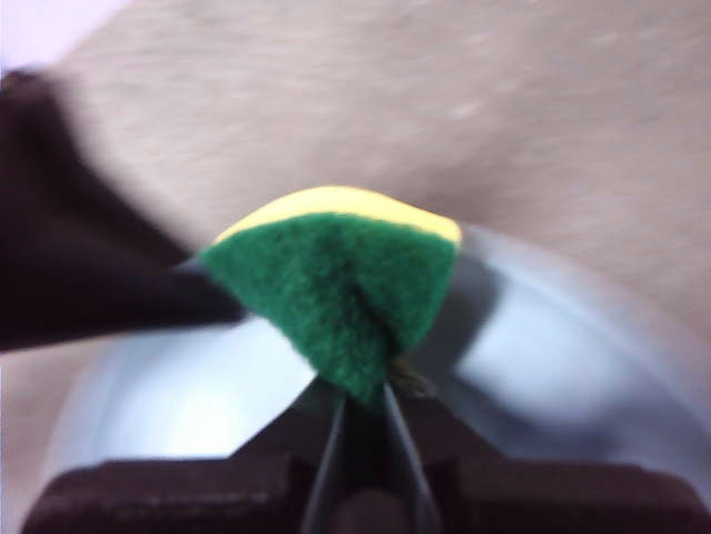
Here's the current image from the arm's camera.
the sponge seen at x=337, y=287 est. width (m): 0.050
